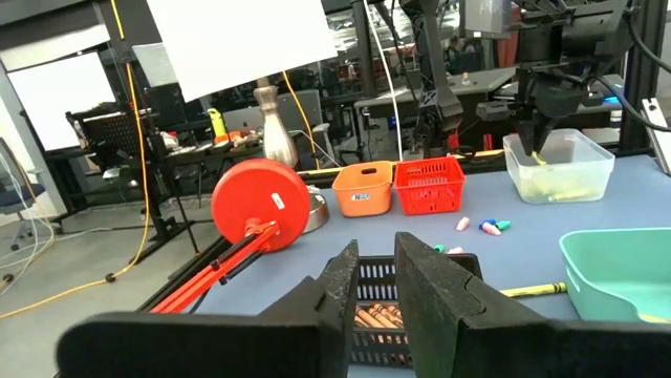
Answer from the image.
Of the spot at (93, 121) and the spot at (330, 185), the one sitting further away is the spot at (93, 121).
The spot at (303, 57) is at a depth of 1.6 feet.
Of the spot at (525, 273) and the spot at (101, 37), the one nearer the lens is the spot at (525, 273).
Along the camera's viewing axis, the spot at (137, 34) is 7.7 feet out.
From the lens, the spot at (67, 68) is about 9.3 feet away.
